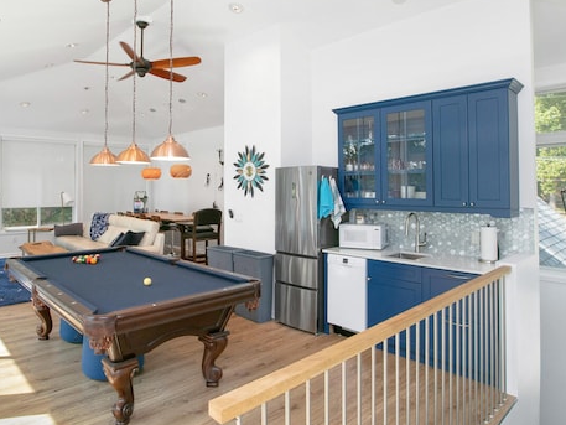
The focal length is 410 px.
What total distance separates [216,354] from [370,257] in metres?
1.76

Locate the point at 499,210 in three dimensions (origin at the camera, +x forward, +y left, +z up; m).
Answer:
(3.49, -1.76, 0.02)

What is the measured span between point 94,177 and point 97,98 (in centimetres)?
240

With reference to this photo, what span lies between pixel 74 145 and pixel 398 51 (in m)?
7.78

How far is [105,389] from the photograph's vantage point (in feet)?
9.95

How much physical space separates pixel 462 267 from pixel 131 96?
22.5ft

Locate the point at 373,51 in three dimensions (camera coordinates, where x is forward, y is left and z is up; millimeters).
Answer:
(4614, -993, 1790)

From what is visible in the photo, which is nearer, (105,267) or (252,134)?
(105,267)

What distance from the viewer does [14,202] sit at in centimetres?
836

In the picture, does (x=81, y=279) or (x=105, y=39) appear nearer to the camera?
(x=81, y=279)

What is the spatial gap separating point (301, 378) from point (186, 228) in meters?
7.05

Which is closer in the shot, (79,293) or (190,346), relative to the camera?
(79,293)

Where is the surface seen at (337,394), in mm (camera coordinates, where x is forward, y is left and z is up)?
(3095, -396, -1352)

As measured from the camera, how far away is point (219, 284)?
3.16 metres

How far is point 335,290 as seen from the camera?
4.36m

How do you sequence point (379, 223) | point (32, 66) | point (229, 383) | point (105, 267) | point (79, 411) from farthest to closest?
1. point (32, 66)
2. point (379, 223)
3. point (105, 267)
4. point (229, 383)
5. point (79, 411)

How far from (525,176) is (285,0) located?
2831mm

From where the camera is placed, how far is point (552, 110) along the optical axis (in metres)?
4.75

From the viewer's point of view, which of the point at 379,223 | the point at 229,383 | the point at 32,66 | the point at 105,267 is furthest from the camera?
the point at 32,66

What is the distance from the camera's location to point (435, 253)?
4.25 metres

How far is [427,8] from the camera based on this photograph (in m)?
4.09

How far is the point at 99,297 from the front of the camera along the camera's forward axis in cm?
281

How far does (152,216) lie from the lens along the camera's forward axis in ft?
29.6
